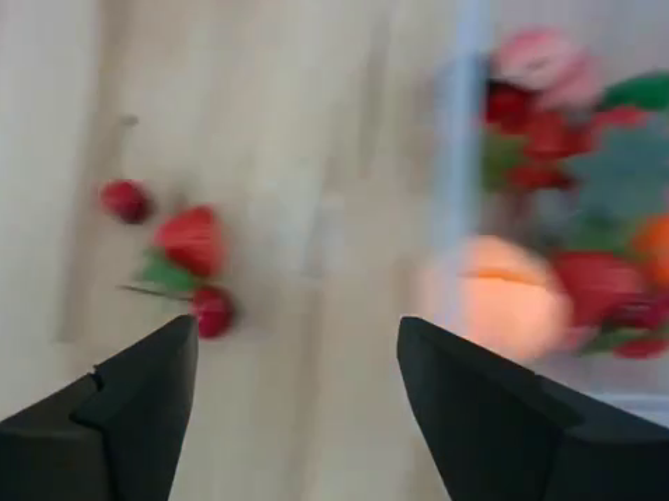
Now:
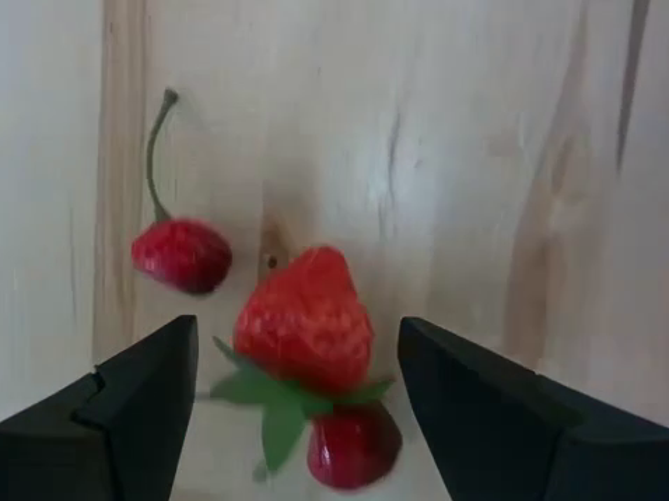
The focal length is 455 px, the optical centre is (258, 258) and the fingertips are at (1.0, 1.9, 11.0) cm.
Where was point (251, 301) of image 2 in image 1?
[162, 227]
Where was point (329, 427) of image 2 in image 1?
[199, 296]
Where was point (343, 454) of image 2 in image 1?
[207, 312]
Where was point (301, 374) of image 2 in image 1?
[186, 265]
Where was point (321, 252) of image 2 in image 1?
[202, 207]
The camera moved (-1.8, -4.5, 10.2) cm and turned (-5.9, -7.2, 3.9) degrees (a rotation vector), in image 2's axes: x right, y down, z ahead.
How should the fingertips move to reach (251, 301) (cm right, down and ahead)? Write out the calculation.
Same point in image 1: (162, 227)
Lens distortion: small
With the camera's turn undone = (162, 227) rotated by (5.9, 7.2, -3.9) degrees = (216, 185)
Shift in y = 185 - 301 = -116 px
Pixels from centre = 185 - 258 = -73 px
Depth = (focal length * move down - pixels from centre * move ahead) / shift = (455 * (-4.5) - (-73) * 10.2) / (-116) = (-2047.5 - (-744.6)) / (-116) = -1302.9 / (-116) = 11.2 cm
Right of the camera = (x - centre x) * depth / focal length = (251 - 258) * 11.2 / 455 = -0.2 cm
Down from the camera = (y - centre y) * depth / focal length = (301 - 258) * 11.2 / 455 = 1.1 cm
From the fingertips = (right, down, depth) - fingertips = (-0.2, 1.1, 11.2) - (1.0, 1.9, 11.0) = (-1.2, -0.8, 0.2) cm
Between the fingers? maybe
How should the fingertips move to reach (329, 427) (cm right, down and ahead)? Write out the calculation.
Same point in image 1: (199, 296)
Lens distortion: small
With the camera's turn undone = (199, 296) rotated by (5.9, 7.2, -3.9) degrees = (258, 251)
Shift in y = 251 - 427 = -176 px
Pixels from centre = 251 - 258 = -7 px
Depth = (focal length * move down - pixels from centre * move ahead) / shift = (455 * (-4.5) - (-7) * 10.2) / (-176) = (-2047.5 - (-71.4)) / (-176) = -1976.1 / (-176) = 11.2 cm
Right of the camera = (x - centre x) * depth / focal length = (329 - 258) * 11.2 / 455 = 1.7 cm
Down from the camera = (y - centre y) * depth / focal length = (427 - 258) * 11.2 / 455 = 4.2 cm
From the fingertips = (right, down, depth) - fingertips = (1.7, 4.2, 11.2) - (1.0, 1.9, 11.0) = (0.7, 2.3, 0.2) cm
Between the fingers? no
